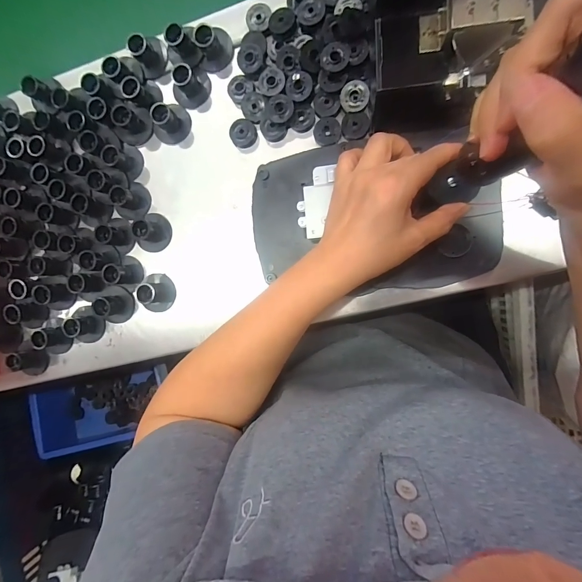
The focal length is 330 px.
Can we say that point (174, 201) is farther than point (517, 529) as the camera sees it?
Yes

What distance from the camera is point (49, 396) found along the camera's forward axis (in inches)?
26.14

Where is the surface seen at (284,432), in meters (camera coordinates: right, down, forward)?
(-0.004, 0.105, 0.246)

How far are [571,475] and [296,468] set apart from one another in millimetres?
160

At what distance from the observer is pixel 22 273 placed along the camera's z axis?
1.230 ft

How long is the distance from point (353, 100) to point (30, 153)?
0.344 meters

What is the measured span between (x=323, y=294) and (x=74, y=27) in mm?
717

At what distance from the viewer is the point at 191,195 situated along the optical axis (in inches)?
28.89

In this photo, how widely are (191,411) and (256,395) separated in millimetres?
59

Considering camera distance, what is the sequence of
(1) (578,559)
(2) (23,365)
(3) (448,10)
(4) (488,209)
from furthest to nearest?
(2) (23,365)
(4) (488,209)
(3) (448,10)
(1) (578,559)

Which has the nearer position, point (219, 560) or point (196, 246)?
point (219, 560)

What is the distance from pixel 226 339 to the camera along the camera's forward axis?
0.968ft

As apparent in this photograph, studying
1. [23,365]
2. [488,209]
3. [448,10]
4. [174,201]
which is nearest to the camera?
[448,10]

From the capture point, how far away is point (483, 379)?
0.385 meters

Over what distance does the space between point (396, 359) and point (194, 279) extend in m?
0.532

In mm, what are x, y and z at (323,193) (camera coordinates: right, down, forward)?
(30, -90, 308)

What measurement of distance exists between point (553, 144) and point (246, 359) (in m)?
0.242

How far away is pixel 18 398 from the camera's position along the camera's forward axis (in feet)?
2.058

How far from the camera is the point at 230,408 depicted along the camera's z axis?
0.304 metres

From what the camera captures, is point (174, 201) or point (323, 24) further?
point (174, 201)

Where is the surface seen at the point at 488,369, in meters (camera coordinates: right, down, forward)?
(0.243, 0.097, 0.409)

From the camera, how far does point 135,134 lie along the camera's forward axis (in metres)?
0.362

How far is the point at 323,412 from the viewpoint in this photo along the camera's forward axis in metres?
0.259
